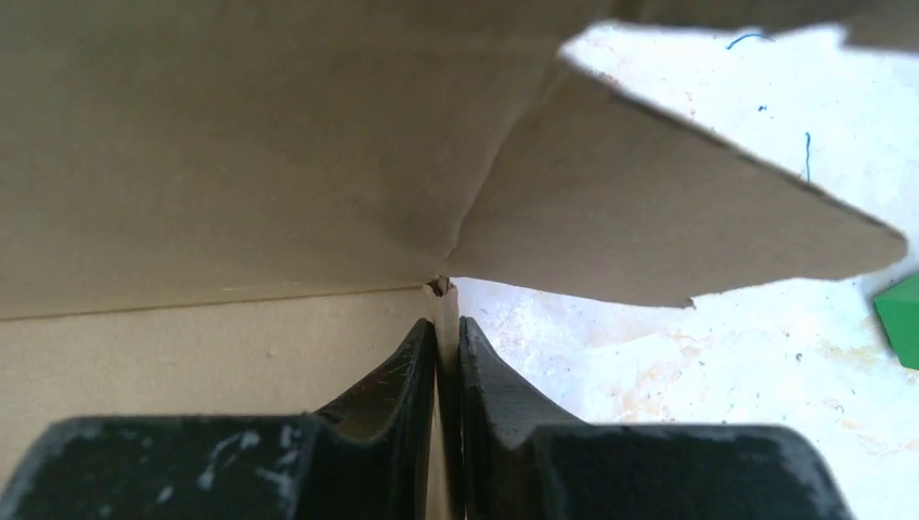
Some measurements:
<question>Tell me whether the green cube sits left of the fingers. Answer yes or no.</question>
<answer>no</answer>
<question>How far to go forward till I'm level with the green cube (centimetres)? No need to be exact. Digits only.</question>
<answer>3</answer>
